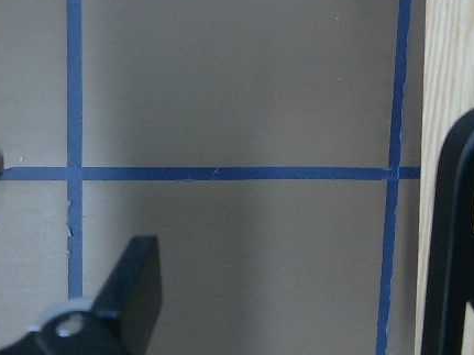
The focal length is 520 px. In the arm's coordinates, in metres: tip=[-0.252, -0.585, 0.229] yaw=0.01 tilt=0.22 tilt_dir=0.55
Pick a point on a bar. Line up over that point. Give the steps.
Bar: pixel (444, 257)
Spot straight below the gripper: (241, 149)
Offset right in the picture ~ 0.031 m
Offset up in the picture ~ 0.004 m
Picture right, in the arm's axes = (cos(yaw), sin(yaw)) = (cos(0.01), sin(0.01)) = (1.000, 0.010)
Picture up, in the arm's axes = (-sin(yaw), cos(yaw)) = (-0.010, 1.000)
Move = offset right * picture right + offset up * picture up = 0.031 * (1.000, 0.010) + 0.004 * (-0.010, 1.000) = (0.031, 0.004) m
Target = tip + move = (-0.252, -0.585) + (0.031, 0.004) = (-0.221, -0.581) m
Distance to move = sqrt(0.031**2 + 0.004**2) = 0.031 m
Lined up already (within 0.02 m)? 0.031 >= 0.02, so no
